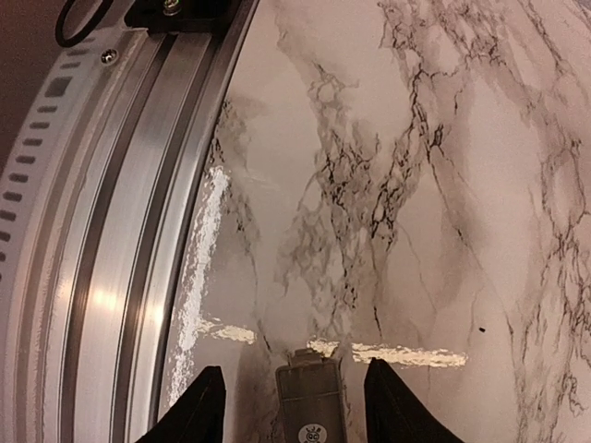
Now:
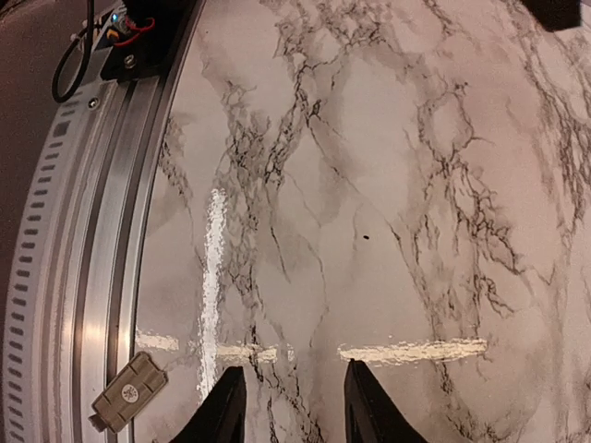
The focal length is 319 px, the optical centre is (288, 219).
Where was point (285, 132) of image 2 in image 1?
[400, 163]
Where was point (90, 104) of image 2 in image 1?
[105, 58]
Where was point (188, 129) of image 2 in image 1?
[255, 126]
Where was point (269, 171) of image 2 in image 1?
[377, 219]
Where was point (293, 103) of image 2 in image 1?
[409, 122]
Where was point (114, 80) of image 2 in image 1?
[144, 29]
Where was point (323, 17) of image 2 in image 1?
[435, 12]
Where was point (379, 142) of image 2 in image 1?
[506, 202]
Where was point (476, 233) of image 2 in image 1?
[574, 328]
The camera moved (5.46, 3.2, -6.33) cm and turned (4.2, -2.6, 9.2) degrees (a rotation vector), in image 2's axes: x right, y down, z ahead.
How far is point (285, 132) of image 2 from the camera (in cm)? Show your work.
Match in image 1: (400, 163)
Lens distortion: too large to triangulate
Depth ≈ 19.9 cm
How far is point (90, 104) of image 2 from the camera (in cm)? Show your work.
Match in image 1: (105, 58)
Lens distortion: too large to triangulate
Depth ≈ 21.9 cm
